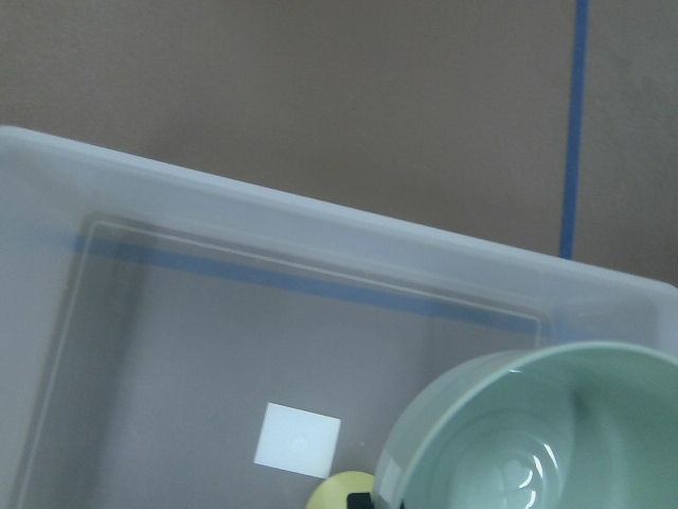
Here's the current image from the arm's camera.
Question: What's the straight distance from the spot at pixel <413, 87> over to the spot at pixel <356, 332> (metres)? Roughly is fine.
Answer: About 0.16m

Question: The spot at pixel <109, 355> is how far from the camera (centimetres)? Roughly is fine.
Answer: About 28cm

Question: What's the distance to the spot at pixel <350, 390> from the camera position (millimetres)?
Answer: About 296mm

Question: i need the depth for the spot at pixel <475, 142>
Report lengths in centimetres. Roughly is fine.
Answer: About 33cm

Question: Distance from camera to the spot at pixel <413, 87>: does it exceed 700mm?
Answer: No

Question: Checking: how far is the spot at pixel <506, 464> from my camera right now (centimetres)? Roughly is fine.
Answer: About 20cm

